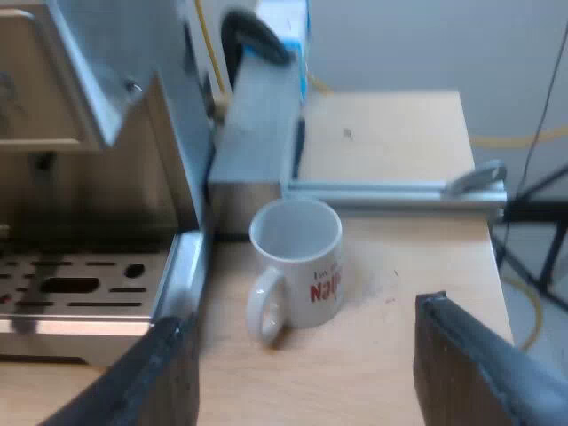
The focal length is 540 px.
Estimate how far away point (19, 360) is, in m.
0.498
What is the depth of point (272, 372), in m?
0.476
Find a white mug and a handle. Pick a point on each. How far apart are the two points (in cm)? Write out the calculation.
White mug: pixel (296, 234), depth ≈ 51.5 cm
Handle: pixel (264, 327), depth ≈ 47.4 cm
Offset in the image plane ≈ 8.6 cm
Depth offset = 51.5 - 47.4 = 4.1 cm
Distance = √(offset in the image plane² + depth offset²) = √(8.6² + 4.1²) = 9.5 cm
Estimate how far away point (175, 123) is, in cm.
48.5
